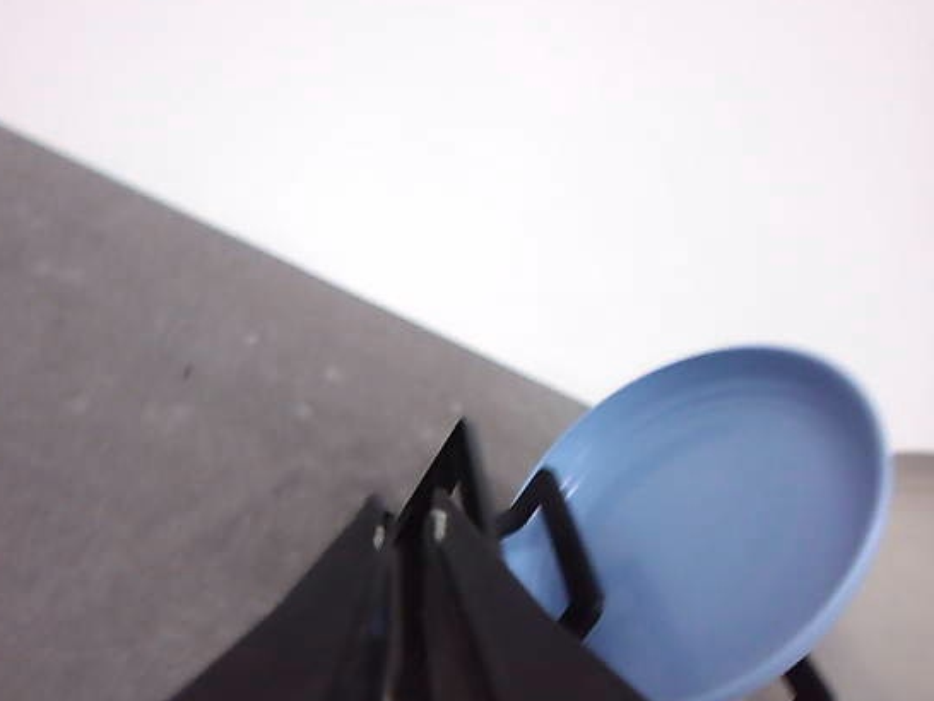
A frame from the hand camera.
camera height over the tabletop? The camera is at 0.234m.
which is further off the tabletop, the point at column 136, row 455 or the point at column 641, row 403 The point at column 641, row 403 is higher.
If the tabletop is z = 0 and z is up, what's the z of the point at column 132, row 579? Its height is 0.000m.
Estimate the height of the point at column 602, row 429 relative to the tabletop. Its height is 0.097m.
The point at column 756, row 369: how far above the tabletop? Its height is 0.175m.
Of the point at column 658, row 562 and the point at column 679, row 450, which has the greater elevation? The point at column 679, row 450 is higher.
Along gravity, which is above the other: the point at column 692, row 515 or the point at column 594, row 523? The point at column 692, row 515 is higher.
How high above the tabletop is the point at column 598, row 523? Its height is 0.062m.
